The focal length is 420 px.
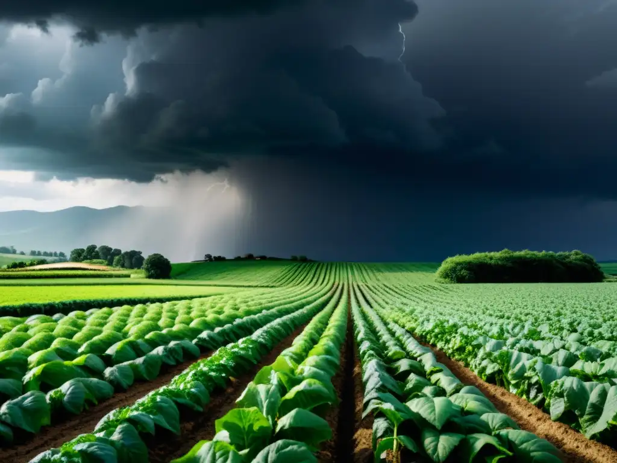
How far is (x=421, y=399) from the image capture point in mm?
4820

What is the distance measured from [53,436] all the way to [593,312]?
80.4 feet

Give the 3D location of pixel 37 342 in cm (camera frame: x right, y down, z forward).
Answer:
(-617, 253, 966)

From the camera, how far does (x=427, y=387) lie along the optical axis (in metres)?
5.89

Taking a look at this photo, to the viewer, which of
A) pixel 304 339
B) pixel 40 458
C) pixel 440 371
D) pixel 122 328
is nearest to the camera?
pixel 40 458

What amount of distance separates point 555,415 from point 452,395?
4.49ft

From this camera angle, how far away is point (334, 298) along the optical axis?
45.7 meters

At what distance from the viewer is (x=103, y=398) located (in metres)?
7.83

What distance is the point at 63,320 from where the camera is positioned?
42.3ft

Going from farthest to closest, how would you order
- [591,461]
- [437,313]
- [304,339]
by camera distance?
[437,313] → [304,339] → [591,461]

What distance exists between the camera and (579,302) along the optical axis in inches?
1205

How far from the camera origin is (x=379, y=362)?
295 inches

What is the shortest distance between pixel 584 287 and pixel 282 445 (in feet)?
222

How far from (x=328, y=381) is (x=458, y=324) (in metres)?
8.73

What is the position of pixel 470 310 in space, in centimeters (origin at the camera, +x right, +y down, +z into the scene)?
(923, 448, 2420)

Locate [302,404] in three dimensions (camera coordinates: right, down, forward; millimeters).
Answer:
(-78, 2118, 5207)

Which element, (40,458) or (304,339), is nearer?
(40,458)

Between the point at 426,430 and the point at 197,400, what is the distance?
13.1 feet

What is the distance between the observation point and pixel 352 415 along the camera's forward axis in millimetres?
7395

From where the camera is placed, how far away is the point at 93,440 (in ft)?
13.8

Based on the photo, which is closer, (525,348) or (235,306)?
(525,348)

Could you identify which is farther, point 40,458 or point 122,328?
point 122,328

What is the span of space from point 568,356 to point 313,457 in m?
5.49
